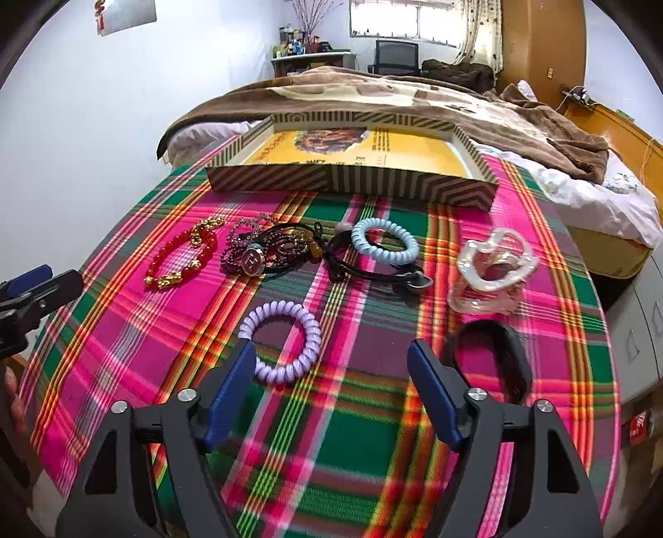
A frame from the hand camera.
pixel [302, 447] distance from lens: 11 centimetres
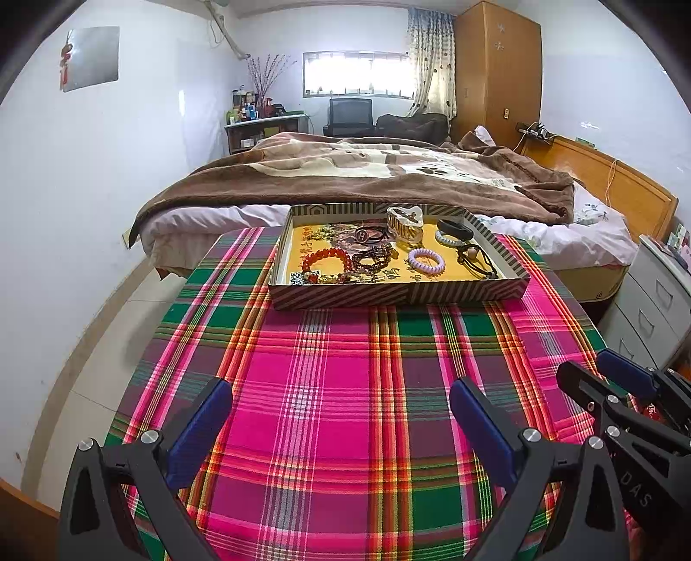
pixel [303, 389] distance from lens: 22 centimetres
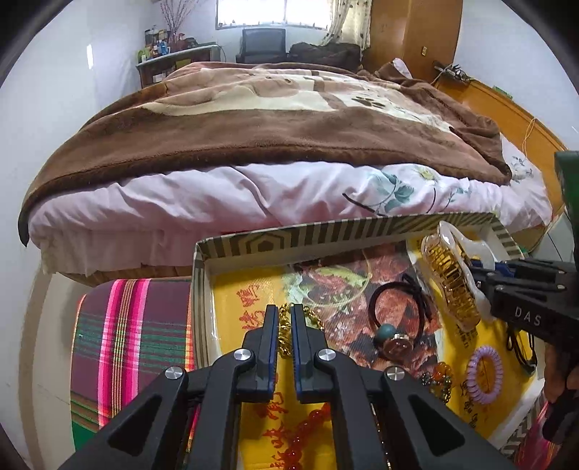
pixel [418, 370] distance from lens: 12 centimetres
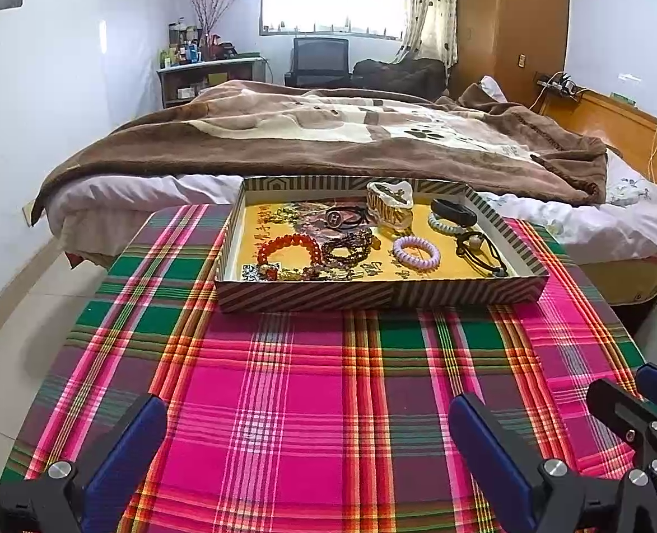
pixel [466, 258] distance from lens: 37 centimetres
